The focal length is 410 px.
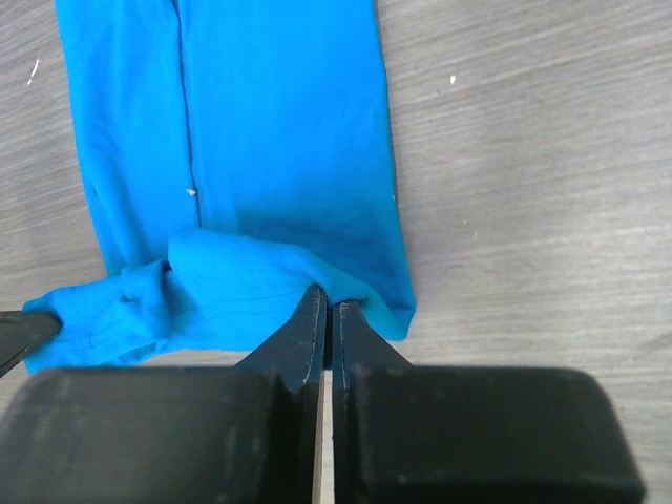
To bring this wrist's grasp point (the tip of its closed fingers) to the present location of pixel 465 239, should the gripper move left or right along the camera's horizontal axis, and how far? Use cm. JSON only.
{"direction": "right", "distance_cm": 7.1}

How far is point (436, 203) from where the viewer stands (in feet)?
0.722

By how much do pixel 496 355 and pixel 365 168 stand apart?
123 mm

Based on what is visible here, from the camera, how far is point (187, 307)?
20.9 cm

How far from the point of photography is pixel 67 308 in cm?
23.3

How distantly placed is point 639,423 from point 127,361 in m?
0.267

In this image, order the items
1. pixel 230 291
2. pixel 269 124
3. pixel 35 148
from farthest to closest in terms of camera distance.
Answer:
pixel 35 148, pixel 269 124, pixel 230 291

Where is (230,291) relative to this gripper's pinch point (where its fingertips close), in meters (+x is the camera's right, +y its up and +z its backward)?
(-0.045, 0.000, -0.034)

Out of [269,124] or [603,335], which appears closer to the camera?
[603,335]

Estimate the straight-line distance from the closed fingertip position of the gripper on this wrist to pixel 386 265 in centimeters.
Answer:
7.8

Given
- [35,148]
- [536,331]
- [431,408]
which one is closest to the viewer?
[431,408]

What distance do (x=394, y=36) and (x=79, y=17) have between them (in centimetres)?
21.9

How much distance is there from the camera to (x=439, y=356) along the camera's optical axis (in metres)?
0.231

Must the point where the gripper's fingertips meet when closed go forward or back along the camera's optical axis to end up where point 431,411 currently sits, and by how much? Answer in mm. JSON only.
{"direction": "back", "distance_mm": 117}

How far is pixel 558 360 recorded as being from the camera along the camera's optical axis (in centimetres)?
21.0

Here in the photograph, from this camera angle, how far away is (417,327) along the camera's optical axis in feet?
0.763

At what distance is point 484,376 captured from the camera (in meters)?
0.034

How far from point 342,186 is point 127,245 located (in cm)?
15.4

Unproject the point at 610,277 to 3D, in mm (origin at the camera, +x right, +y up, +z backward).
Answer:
(132, -13, -197)

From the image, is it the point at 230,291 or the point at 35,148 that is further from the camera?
the point at 35,148

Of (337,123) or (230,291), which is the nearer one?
(230,291)

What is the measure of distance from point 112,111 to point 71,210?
91 mm

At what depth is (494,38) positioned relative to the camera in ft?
0.657

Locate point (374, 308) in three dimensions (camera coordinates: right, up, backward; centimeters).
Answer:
(1.4, -2.2, -15.7)

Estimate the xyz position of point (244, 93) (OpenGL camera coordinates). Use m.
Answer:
(-0.055, 0.093, -0.241)

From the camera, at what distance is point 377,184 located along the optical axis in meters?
0.223

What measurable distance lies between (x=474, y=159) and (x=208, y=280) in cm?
14.5
